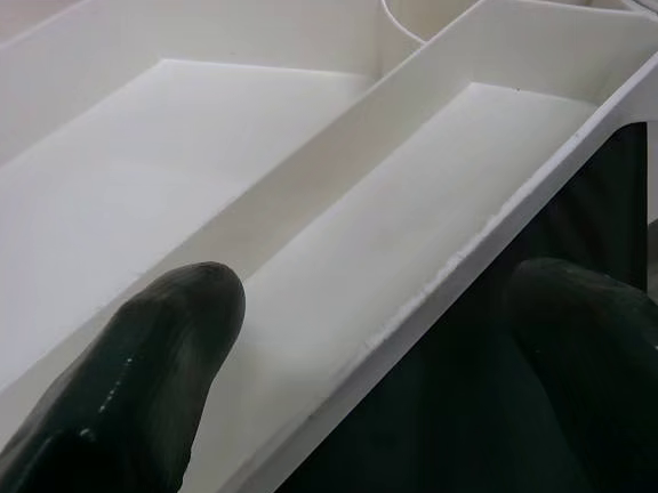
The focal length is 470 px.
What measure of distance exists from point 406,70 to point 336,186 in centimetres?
4.8

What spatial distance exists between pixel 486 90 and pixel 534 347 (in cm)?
12.9

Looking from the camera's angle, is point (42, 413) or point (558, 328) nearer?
point (42, 413)

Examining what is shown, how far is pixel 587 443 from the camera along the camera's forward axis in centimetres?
7.1

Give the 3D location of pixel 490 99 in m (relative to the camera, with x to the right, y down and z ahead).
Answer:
(0.063, -0.057, 0.182)

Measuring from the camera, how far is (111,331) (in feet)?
0.221

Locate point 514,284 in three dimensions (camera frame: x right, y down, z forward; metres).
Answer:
(0.039, 0.008, 0.098)

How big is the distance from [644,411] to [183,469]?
68 mm

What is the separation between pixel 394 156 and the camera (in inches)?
6.80

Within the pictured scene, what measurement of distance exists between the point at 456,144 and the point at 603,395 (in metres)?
0.121

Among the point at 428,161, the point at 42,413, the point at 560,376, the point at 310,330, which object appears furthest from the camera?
the point at 428,161

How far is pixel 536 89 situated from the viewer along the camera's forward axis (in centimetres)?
18.0

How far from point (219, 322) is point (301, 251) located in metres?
0.069

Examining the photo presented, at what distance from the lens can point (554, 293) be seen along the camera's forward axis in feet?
0.272

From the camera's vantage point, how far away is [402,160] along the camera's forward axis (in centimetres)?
17.1

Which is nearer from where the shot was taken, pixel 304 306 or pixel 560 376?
pixel 560 376

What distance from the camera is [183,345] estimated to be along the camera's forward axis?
7.1 cm

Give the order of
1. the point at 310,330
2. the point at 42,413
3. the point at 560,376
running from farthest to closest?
the point at 310,330
the point at 560,376
the point at 42,413

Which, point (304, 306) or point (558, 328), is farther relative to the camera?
point (304, 306)

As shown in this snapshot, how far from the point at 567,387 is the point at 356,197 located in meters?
0.100

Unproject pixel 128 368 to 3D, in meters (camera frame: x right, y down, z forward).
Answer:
(-0.026, 0.016, 0.061)

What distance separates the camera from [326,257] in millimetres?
149

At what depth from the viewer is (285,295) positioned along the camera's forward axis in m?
0.142
